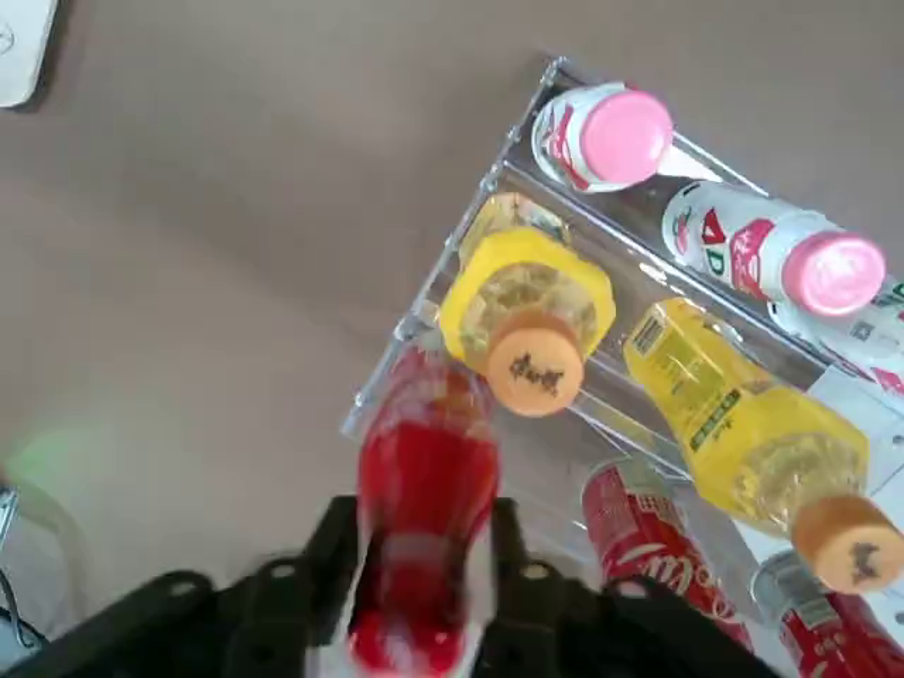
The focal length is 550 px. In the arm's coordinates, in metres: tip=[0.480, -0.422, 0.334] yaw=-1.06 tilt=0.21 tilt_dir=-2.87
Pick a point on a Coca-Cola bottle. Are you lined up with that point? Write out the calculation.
Coca-Cola bottle: pixel (425, 488)
Where the gripper would land: (425, 524)
Error right in the picture: about 0.001 m
Error up in the picture: about 0.017 m
Picture right, in the arm's axes = (cos(yaw), sin(yaw)) = (cos(-1.06), sin(-1.06)) = (0.489, -0.872)
Picture up, in the arm's axes = (-sin(yaw), cos(yaw)) = (0.872, 0.489)
Move = error right * picture right + error up * picture up = 0.001 * (0.489, -0.872) + 0.017 * (0.872, 0.489) = (0.015, 0.007) m
Goal = tip + move = (0.480, -0.422) + (0.015, 0.007) = (0.495, -0.415) m
Length of the move = sqrt(0.015^2 + 0.007^2) = 0.017 m
Lined up (within 0.02 m)? 0.017 < 0.02, so yes
